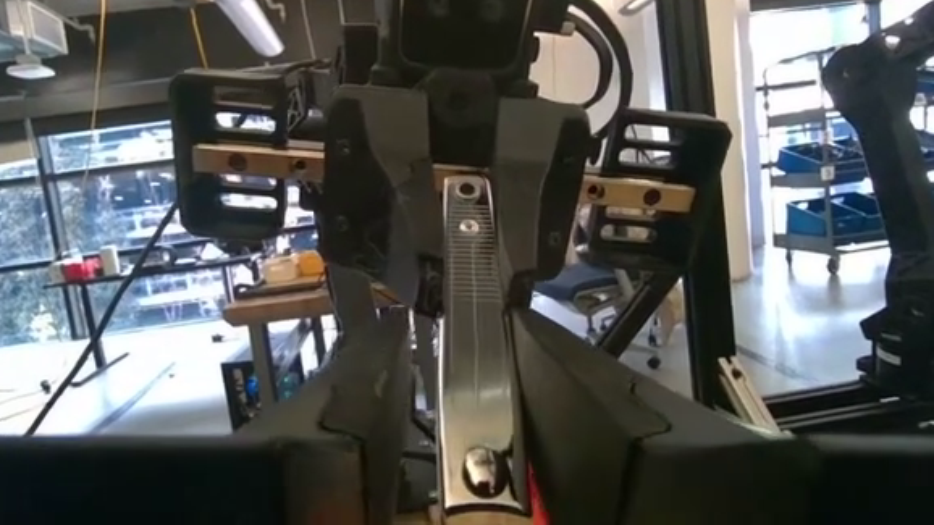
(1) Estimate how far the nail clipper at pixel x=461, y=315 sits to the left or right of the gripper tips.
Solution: 2 mm left
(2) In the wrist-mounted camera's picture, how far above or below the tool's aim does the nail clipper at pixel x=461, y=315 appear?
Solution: 6 mm up
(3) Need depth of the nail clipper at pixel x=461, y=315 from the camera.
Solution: About 104 mm
